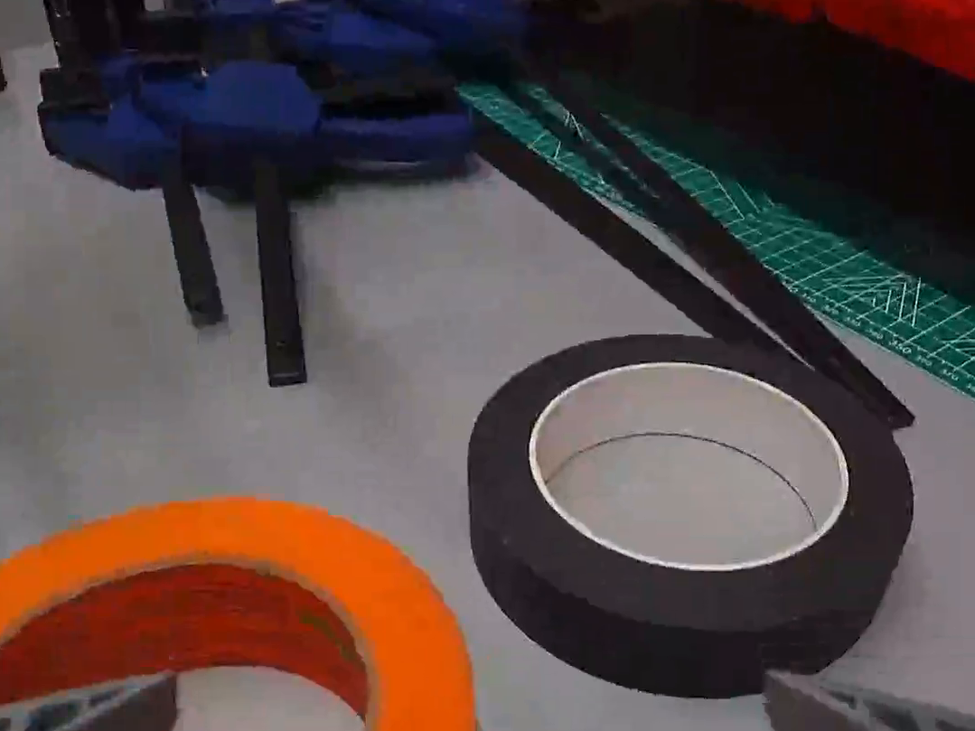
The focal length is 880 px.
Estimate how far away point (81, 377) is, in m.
0.304
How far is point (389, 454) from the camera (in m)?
0.266
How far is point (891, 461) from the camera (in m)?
0.216
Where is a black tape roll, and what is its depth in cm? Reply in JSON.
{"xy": [668, 628], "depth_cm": 18.3}
